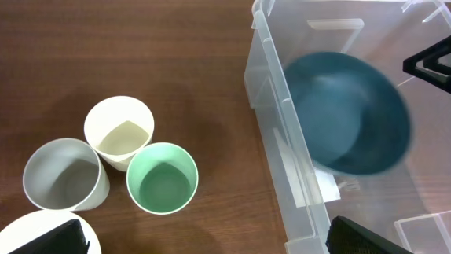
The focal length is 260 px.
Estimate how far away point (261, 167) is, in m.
0.379
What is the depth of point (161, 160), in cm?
32.5
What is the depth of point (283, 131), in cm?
28.8
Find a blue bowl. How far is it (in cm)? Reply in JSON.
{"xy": [349, 104], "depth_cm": 38.9}
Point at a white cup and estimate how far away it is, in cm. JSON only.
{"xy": [119, 127], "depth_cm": 34.5}
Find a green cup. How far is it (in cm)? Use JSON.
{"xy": [163, 172], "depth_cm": 35.1}
